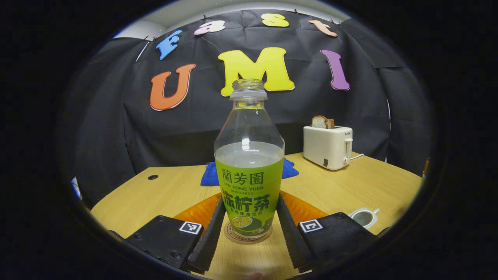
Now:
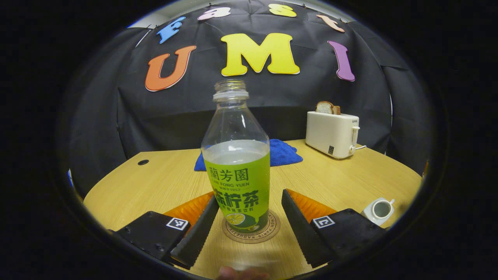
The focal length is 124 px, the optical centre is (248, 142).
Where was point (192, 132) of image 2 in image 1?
[197, 149]
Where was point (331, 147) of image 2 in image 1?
[326, 160]
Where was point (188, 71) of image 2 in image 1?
[190, 91]
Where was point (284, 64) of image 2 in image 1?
[279, 81]
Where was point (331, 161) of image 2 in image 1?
[326, 172]
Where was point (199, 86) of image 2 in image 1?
[201, 106]
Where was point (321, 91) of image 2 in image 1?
[316, 105]
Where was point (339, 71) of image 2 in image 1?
[333, 82]
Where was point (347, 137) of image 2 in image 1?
[340, 149]
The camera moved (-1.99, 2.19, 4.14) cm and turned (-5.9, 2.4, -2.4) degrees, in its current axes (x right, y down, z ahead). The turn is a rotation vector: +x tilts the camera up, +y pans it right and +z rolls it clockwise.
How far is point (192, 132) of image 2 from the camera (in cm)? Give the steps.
Same point in image 1: (197, 149)
Lens distortion: too large to triangulate
Depth by eye ≈ 48.9 cm
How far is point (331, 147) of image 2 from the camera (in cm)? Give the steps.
Same point in image 1: (326, 160)
Lens distortion: too large to triangulate
Depth by eye ≈ 33.1 cm
